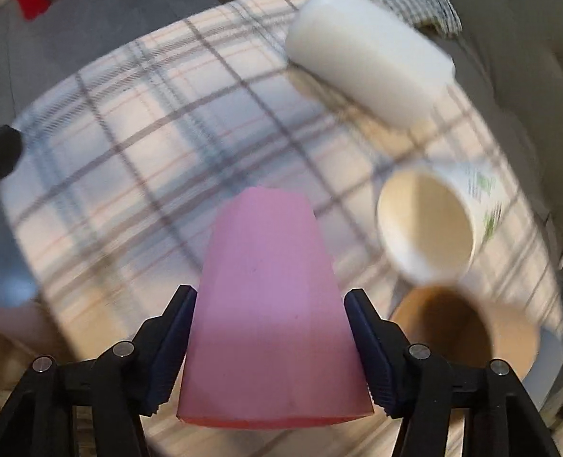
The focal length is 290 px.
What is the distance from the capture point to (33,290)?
0.13 m

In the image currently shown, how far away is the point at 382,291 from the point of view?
18.4cm

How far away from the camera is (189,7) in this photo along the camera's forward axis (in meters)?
0.75

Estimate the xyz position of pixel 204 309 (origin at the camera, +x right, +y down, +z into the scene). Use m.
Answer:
(-0.026, 0.028, 0.095)

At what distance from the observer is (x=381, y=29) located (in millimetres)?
139

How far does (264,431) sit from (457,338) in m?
0.16

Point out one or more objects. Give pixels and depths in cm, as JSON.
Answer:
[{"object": "brown paper cup", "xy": [463, 334], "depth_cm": 19.0}, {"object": "plaid tablecloth", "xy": [138, 134], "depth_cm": 15.8}, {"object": "white paper cup", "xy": [430, 225], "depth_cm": 16.4}, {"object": "pink faceted cup", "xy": [267, 315], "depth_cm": 8.6}, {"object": "white cylinder", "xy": [368, 55], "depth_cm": 14.7}]

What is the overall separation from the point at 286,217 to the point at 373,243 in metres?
0.09

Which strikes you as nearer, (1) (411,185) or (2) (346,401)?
(2) (346,401)

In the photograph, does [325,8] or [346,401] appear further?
[325,8]

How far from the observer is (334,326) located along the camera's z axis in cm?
9.1

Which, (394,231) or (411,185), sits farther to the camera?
(394,231)

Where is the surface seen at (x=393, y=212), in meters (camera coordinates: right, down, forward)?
(0.075, -0.010, 0.187)

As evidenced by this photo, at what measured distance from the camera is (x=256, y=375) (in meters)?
0.07

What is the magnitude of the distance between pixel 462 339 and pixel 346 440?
0.12 metres

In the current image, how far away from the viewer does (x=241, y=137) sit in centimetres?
17.5

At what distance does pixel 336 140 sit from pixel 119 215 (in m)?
0.15

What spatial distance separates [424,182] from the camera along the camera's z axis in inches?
5.78
